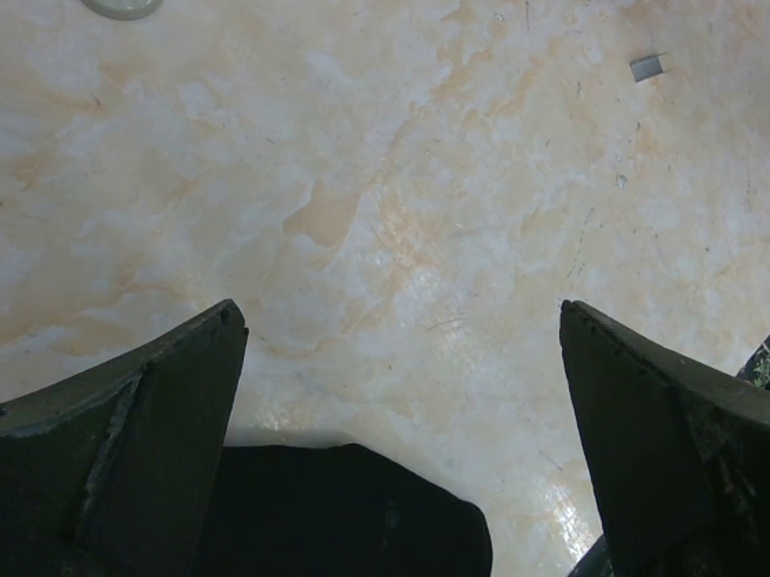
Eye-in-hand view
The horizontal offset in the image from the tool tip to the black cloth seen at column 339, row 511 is 3 centimetres to the left.
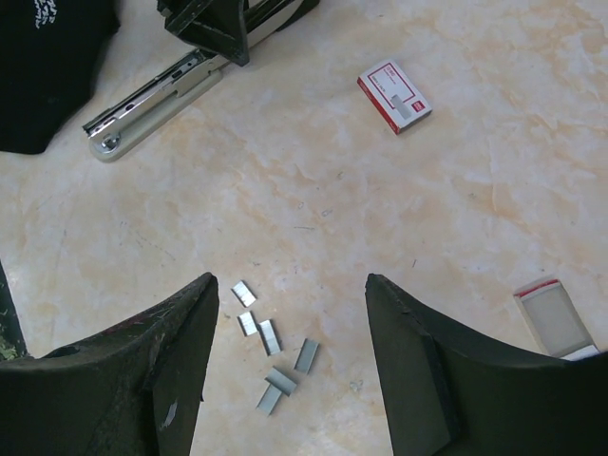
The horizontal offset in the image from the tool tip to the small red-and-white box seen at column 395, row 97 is 9 centimetres to the right.
